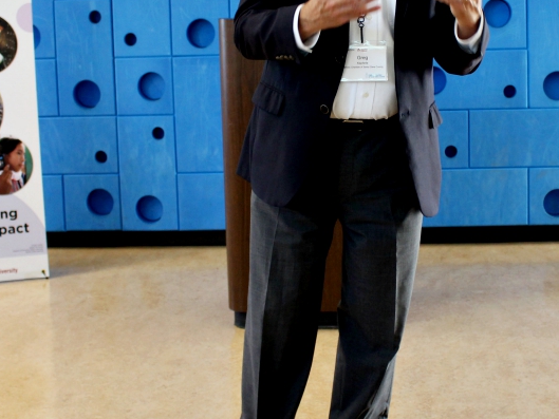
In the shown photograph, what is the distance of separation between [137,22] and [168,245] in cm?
134

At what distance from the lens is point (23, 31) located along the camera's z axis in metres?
4.20

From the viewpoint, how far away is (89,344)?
127 inches

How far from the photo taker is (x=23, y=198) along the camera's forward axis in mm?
4264

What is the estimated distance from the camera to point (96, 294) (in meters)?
3.91

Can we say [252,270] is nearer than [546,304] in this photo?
Yes

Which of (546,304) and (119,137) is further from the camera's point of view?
(119,137)

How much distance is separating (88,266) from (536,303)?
7.92 feet

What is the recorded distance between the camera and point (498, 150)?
450 centimetres

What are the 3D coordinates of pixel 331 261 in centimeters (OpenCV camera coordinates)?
(21, 21, 321)

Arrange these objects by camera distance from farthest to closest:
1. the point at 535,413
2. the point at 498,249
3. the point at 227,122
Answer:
1. the point at 498,249
2. the point at 227,122
3. the point at 535,413

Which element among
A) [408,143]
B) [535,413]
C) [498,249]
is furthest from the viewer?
[498,249]

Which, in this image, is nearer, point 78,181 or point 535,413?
point 535,413

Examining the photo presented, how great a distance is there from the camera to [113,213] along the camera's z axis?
16.1 ft

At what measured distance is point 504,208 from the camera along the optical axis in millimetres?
4562

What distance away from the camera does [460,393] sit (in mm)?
2588

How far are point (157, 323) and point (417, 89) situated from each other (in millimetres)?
2015

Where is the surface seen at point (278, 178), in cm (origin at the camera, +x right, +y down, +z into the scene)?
(0, -7, 177)

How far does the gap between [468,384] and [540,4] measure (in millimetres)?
2587

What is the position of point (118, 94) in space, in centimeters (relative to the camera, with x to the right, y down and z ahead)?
(-95, -69, 477)

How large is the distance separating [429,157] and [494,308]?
1767mm

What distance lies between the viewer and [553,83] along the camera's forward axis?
448 cm

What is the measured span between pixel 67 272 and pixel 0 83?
105 cm
